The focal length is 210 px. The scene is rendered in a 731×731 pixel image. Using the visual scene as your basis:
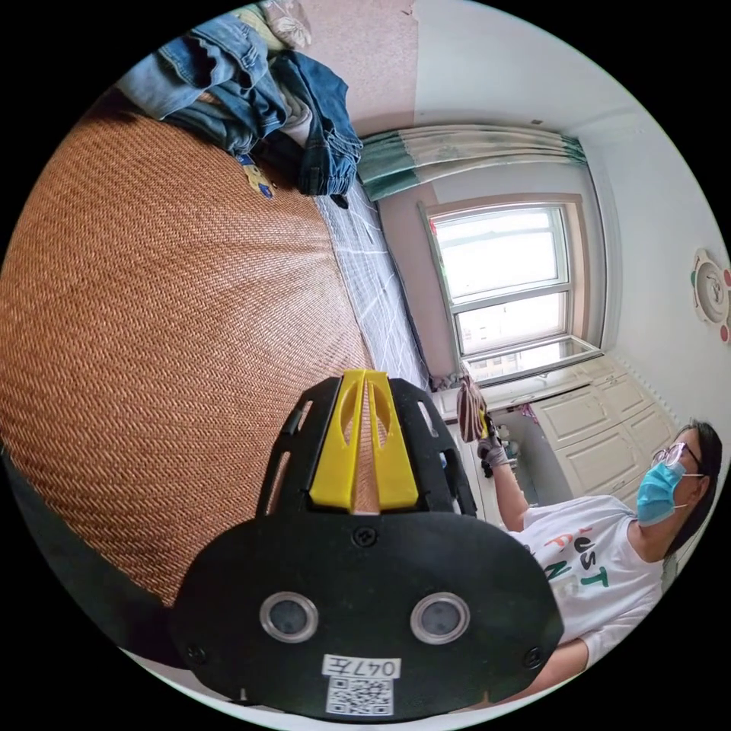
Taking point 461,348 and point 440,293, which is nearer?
point 440,293

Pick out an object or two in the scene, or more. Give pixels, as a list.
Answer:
- woven mat (167, 304)

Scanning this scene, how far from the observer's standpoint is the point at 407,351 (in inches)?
75.69

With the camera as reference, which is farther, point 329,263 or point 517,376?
point 517,376

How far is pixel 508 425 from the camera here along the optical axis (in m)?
2.19

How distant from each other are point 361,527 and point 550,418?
2.70 metres

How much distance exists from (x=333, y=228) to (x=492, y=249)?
2.71 metres

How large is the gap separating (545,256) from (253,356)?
373.9 cm

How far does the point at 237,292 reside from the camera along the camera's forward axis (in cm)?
22.5

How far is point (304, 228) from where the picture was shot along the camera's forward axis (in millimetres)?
408

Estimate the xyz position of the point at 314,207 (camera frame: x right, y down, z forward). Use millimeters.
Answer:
(-148, -453, 485)

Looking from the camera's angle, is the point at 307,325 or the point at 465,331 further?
the point at 465,331

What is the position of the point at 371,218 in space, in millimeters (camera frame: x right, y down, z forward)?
(38, -1381, 1673)

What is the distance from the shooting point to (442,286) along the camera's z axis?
242.8 centimetres

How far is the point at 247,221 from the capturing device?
236 millimetres

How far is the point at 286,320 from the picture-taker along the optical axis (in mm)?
324

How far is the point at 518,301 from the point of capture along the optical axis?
2.61m

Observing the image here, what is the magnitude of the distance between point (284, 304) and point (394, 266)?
7.581ft
